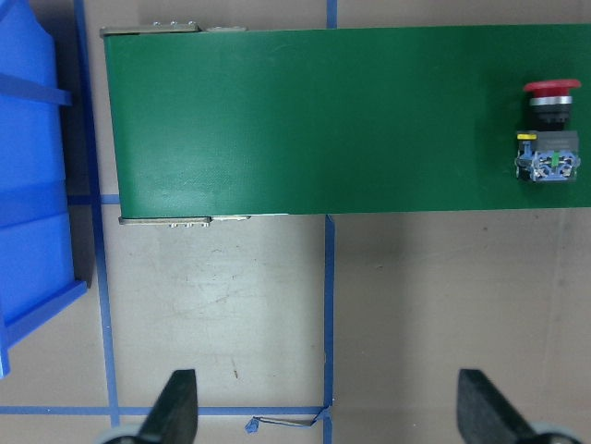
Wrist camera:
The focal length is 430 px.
Q1. I need to line up with the blue bin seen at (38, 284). How far sideways in meters? Digits only. Use signs: + is right.
A1. -0.247

Q2. Forward gap along the tool axis between gripper tips and the blue bin in meters? Digits only.
A2. 0.221

